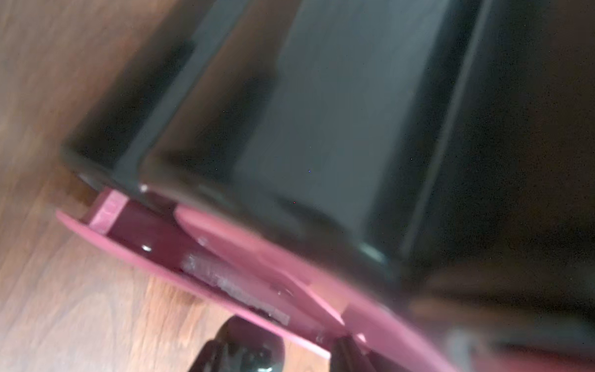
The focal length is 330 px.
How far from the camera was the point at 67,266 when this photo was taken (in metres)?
0.116

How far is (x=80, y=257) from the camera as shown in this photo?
0.388 feet

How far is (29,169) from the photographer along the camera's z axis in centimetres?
10.4

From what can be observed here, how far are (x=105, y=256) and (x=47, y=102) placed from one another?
55 millimetres

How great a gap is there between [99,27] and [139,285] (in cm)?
9.4

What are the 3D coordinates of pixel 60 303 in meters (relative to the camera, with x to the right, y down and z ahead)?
(-0.083, 0.038, 0.116)

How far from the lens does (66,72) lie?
10.7 cm

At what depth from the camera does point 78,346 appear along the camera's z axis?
122 mm

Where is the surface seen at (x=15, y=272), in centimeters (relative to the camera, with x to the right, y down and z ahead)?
(-9.1, 2.6, 10.5)

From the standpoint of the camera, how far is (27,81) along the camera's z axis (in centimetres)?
10.0

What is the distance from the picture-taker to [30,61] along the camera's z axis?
100 millimetres

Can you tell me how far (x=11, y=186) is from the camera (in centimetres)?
10.1

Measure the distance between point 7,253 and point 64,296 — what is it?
0.076ft

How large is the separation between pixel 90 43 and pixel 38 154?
0.040 meters
